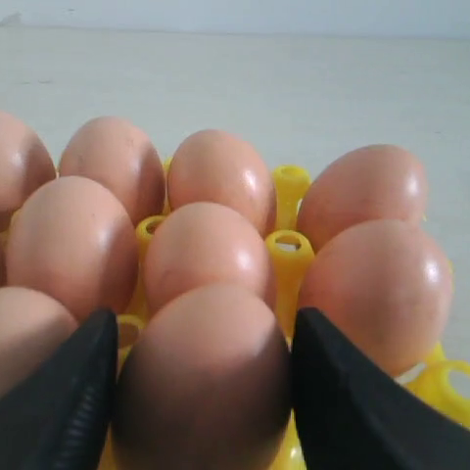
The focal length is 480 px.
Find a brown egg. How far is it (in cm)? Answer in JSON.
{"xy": [204, 392], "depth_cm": 9.5}
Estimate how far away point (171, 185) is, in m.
0.183
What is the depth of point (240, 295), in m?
0.110
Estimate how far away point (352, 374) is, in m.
0.087
